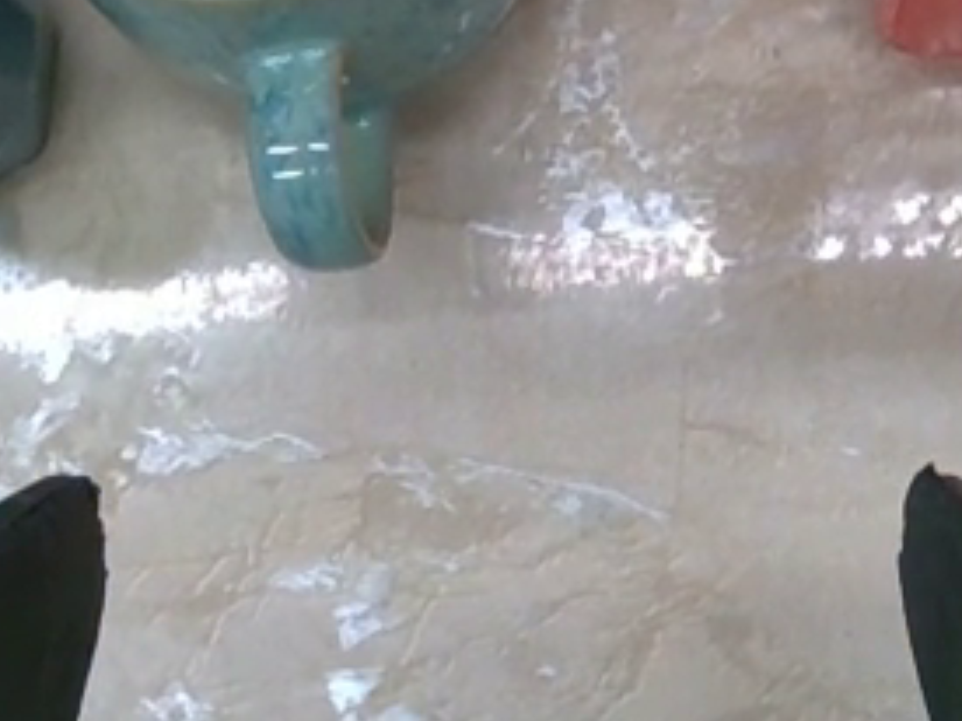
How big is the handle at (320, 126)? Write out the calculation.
Actual size ~ 4.2 cm
Edge pixels: (320, 47), (320, 267)
Apparent size = 267 - 47 = 220 px
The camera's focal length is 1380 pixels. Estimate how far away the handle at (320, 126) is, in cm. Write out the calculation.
Distance from the camera = focal length * actual size / apparent size = 1380 * 4.2 / 220 = 26.3 cm
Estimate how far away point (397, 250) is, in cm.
32.5
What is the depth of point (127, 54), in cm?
33.8
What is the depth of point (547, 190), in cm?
32.1
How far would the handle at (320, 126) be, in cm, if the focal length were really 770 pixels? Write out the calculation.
Distance from the camera = focal length * actual size / apparent size = 770 * 4.2 / 220 = 14.7 cm
